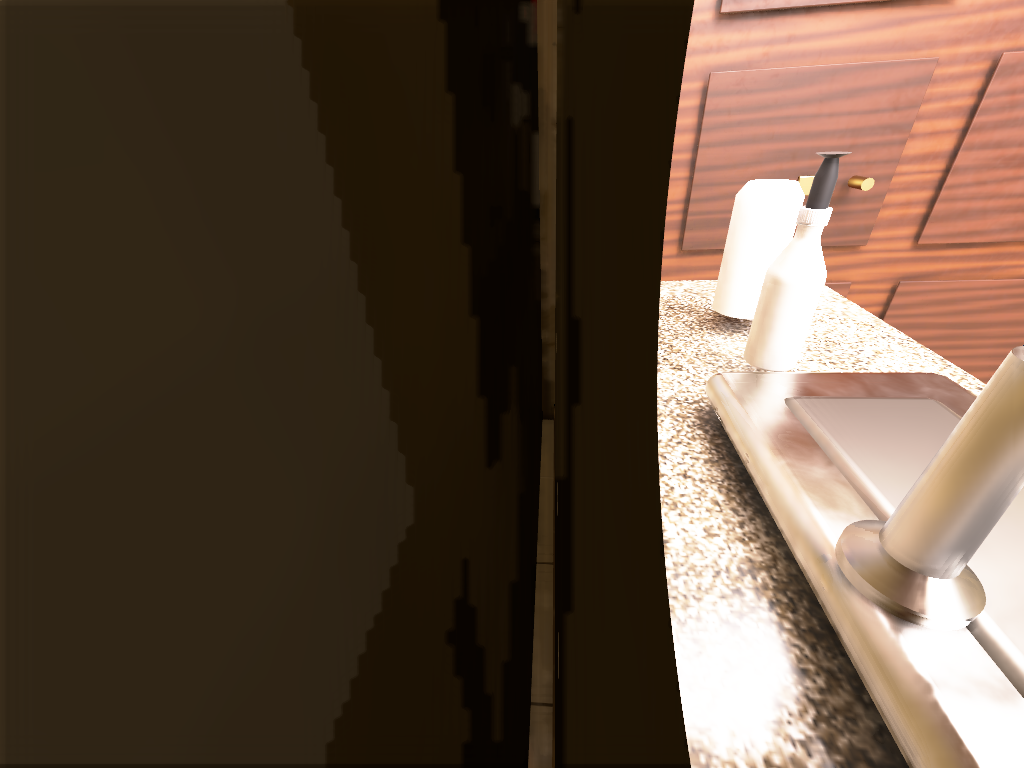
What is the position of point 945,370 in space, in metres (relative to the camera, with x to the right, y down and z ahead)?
(0.671, -0.021, 0.650)

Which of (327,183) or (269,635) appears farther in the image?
(327,183)

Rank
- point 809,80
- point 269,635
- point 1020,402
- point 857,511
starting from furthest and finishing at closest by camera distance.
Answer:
point 809,80 → point 857,511 → point 1020,402 → point 269,635

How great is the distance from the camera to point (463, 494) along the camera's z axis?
259mm

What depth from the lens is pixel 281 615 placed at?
0.086m

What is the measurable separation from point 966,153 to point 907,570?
5.664ft

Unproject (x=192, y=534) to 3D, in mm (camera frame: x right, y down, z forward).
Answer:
(-49, 23, 65)

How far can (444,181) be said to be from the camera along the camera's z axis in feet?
0.694

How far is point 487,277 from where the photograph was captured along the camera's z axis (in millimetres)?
349

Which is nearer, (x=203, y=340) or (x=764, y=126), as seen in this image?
(x=203, y=340)

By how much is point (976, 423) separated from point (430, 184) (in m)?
0.322

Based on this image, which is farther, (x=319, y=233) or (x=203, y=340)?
(x=319, y=233)

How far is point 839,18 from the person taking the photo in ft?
3.840

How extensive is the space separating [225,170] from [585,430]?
0.242 ft

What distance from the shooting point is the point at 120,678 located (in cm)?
5.4

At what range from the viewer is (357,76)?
0.118 meters

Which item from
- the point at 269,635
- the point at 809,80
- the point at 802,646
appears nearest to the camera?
the point at 269,635

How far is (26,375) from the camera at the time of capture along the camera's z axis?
4.4 cm

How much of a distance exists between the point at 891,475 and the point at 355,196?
19.26 inches

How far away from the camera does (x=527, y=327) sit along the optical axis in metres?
0.873

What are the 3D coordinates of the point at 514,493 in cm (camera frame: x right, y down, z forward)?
(0.4, 15.6, 59.8)

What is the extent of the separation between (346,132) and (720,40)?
1.583 m

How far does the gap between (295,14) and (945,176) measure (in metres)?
1.996
